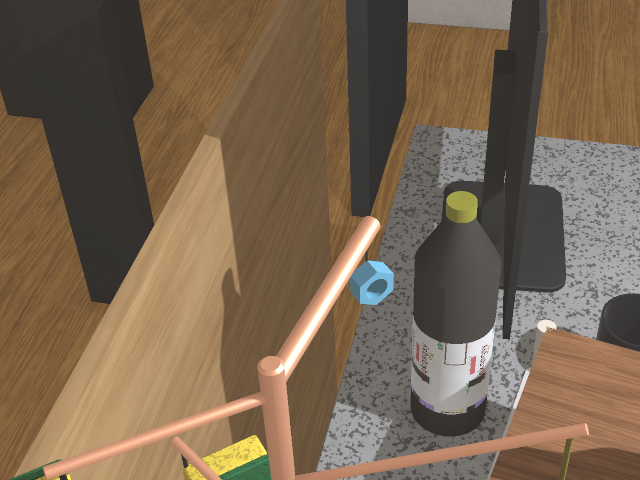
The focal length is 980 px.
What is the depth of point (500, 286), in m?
1.295
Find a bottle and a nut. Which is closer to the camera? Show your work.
Bottle: at (454, 321), depth ≈ 100.0 cm
Nut: at (371, 282), depth ≈ 64.0 cm
Comparison: 64.0 < 100.0
Closer: nut
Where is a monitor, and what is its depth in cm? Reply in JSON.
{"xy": [516, 165], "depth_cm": 103.7}
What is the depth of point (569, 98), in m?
3.101
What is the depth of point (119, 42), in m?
2.947
